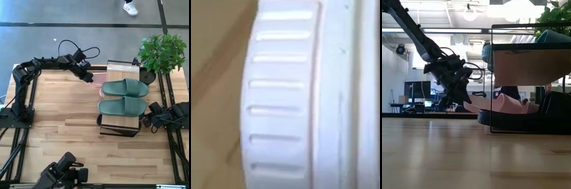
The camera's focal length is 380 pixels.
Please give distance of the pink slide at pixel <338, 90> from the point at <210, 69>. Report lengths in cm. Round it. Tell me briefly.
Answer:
They're about 9 centimeters apart.
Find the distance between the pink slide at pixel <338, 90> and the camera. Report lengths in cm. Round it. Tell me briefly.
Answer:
The pink slide at pixel <338, 90> sits about 7 centimeters away.
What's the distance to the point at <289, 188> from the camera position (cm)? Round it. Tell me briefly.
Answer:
Estimated at 7 centimeters.
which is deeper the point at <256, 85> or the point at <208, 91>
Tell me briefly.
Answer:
I'd go with the point at <208, 91>.
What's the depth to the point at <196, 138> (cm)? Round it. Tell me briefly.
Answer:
About 14 centimeters from the camera.
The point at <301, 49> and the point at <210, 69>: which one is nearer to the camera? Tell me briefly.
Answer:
Should be the point at <301, 49>.
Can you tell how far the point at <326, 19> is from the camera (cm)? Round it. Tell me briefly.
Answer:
Maybe 7 centimeters.
